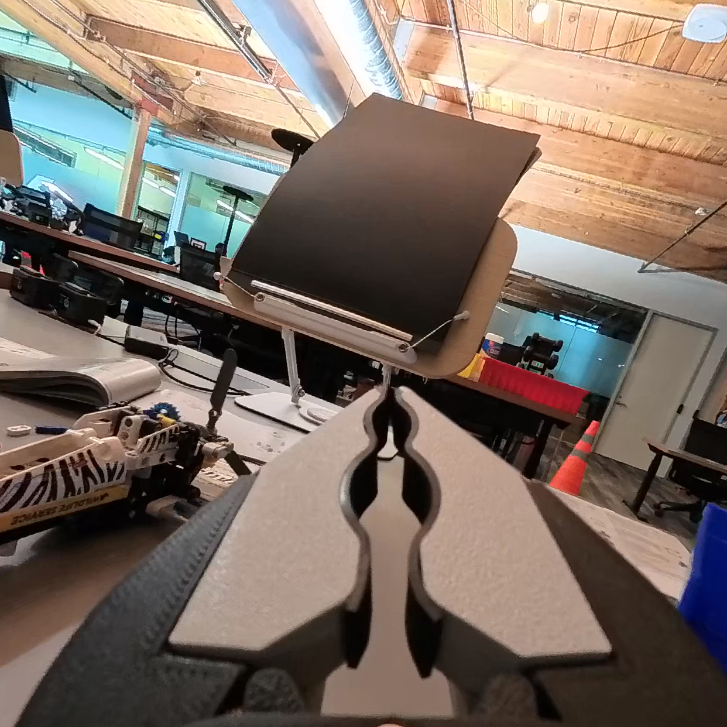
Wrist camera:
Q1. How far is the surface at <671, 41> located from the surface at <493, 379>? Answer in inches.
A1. 137.5 inches.

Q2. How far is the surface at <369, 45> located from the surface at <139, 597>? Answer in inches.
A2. 167.4 inches.

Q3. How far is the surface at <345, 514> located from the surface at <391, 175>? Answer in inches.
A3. 26.1 inches.

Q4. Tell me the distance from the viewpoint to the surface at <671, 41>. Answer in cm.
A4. 369.7 centimetres.

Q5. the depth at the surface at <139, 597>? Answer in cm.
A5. 6.9 centimetres.

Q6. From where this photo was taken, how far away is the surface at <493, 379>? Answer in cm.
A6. 183.4 centimetres.

